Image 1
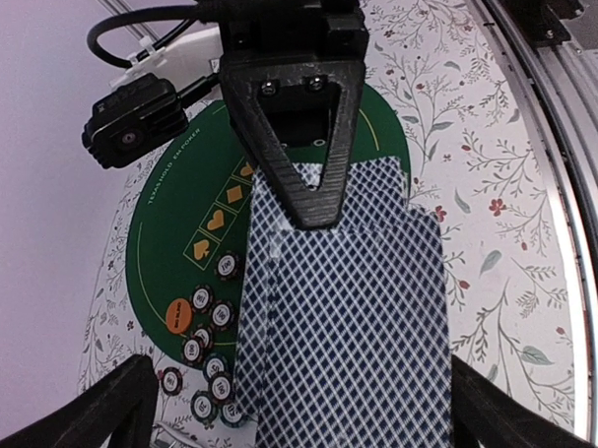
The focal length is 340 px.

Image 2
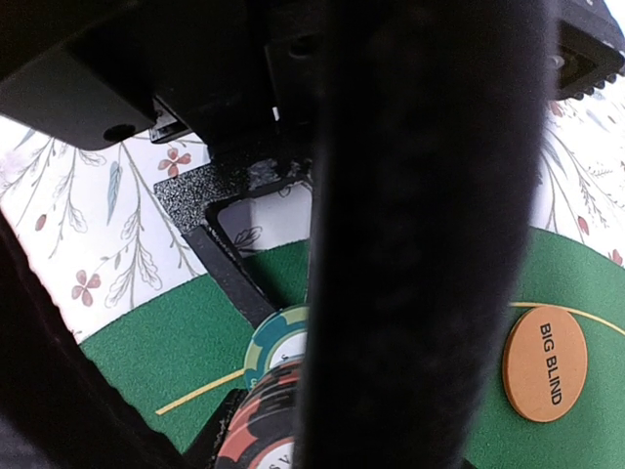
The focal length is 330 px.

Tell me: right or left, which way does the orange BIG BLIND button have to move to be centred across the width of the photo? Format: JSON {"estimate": "left"}
